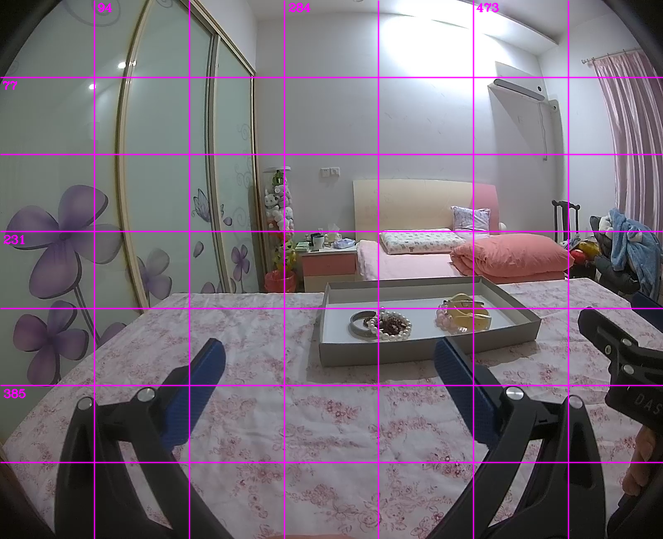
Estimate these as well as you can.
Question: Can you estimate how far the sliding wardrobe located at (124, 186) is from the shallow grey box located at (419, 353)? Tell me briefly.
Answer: That's roughly 99.4cm.

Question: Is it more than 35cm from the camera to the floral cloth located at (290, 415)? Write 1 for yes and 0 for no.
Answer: 0

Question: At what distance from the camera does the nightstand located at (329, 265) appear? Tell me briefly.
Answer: It's about 206.6cm away.

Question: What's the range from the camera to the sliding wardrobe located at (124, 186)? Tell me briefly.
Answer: Maybe 64.5cm.

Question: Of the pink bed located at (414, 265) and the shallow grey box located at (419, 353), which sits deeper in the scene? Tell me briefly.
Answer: I'd go with the pink bed.

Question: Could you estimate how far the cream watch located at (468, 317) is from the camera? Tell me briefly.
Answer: The cream watch located at (468, 317) sits about 31.6cm away.

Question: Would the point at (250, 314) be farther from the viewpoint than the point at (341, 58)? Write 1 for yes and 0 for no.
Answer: 0

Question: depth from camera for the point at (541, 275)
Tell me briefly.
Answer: It's about 106.8cm away.

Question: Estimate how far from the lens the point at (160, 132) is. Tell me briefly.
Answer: 85.0cm or so.

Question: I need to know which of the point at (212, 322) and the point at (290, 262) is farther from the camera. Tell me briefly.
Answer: The point at (290, 262) is further.

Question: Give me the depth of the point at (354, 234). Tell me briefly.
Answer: Roughly 231.9cm.

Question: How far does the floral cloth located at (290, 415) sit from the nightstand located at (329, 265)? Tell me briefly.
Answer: Roughly 185.5cm in a straight line.

